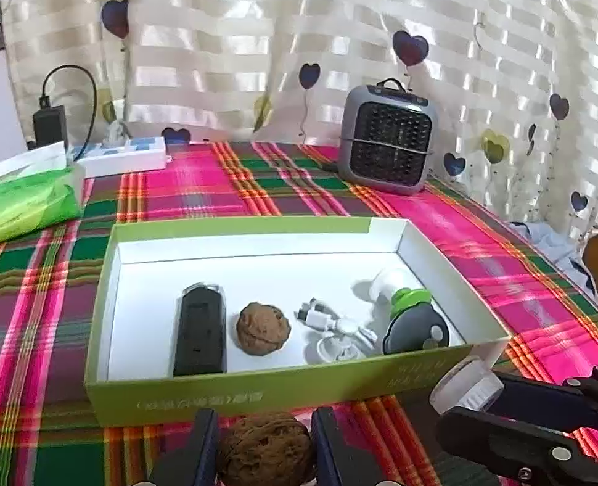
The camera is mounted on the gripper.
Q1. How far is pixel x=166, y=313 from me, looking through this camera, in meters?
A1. 0.229 m

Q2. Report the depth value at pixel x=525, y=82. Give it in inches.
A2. 25.0 in

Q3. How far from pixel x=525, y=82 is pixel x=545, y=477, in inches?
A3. 31.3 in

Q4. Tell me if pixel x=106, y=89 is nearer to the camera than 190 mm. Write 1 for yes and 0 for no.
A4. 0

